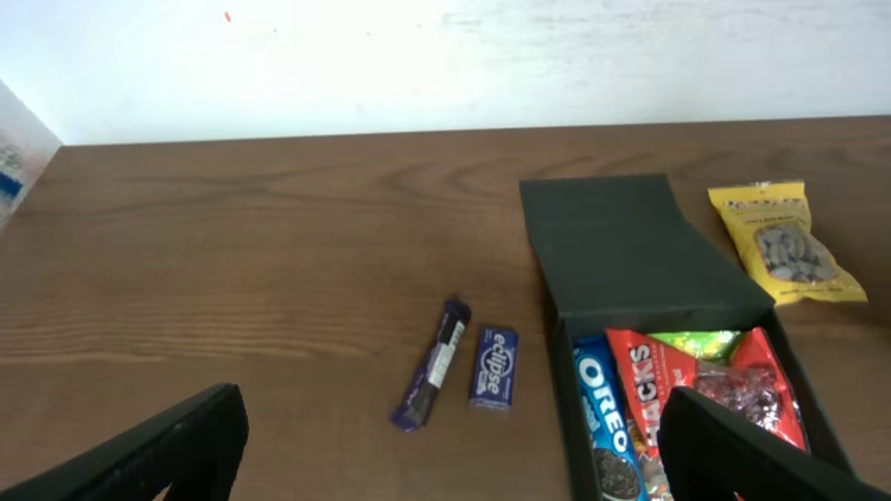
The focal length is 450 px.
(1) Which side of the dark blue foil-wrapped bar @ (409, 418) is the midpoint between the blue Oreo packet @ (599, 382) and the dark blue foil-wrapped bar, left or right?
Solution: Right
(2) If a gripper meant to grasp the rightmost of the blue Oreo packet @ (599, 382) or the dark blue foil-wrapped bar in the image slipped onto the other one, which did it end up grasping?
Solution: The dark blue foil-wrapped bar
